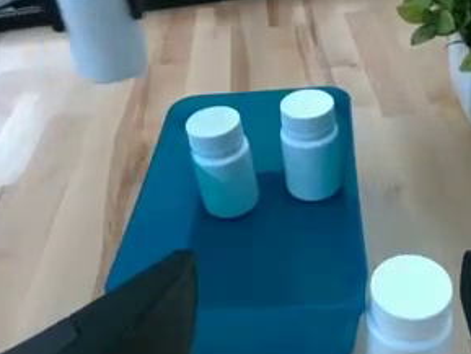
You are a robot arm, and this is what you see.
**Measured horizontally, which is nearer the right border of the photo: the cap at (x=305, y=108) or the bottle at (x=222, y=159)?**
the cap

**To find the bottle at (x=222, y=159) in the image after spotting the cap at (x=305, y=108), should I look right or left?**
left

